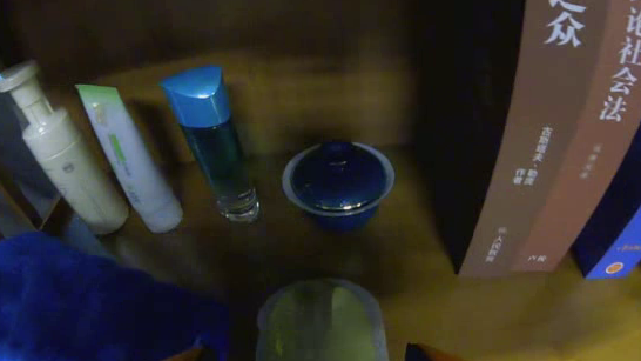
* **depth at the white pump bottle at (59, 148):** 24.1 centimetres
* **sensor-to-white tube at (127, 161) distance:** 25.0 centimetres
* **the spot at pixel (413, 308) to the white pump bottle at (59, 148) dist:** 28.4 centimetres
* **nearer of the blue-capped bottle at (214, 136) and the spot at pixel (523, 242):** the spot at pixel (523, 242)
